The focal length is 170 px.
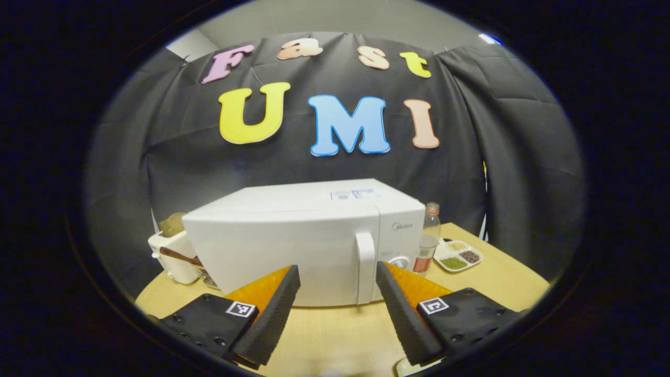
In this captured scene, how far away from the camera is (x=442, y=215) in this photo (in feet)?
2.558

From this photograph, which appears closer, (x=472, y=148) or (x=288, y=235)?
(x=288, y=235)

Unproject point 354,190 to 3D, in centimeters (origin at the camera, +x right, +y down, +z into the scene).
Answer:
(4.5, 0.0, 37.0)

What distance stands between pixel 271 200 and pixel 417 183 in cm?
69.3

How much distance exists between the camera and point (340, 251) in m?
0.238

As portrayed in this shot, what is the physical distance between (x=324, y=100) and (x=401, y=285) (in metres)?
0.789

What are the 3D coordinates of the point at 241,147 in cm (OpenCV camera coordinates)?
(-39.4, -20.7, 60.9)

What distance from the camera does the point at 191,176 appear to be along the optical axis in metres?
0.560

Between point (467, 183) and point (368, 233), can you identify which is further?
point (467, 183)

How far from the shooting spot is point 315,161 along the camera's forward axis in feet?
2.245

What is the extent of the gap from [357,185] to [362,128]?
405 millimetres

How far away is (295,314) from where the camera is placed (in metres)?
0.265

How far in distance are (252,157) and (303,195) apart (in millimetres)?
424

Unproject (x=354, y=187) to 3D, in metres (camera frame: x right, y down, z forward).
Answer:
(0.050, -0.009, 0.405)

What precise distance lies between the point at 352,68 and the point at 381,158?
59.3cm

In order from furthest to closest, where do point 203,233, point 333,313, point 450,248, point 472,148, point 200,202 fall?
point 472,148, point 200,202, point 450,248, point 333,313, point 203,233

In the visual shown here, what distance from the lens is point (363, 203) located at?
263mm

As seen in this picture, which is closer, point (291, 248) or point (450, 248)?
point (291, 248)

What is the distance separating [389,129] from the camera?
0.719 meters

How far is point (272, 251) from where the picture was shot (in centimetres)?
23.3

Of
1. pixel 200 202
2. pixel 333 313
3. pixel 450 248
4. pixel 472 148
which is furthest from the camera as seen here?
pixel 472 148

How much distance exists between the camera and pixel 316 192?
374 mm

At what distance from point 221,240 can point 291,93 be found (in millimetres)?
727
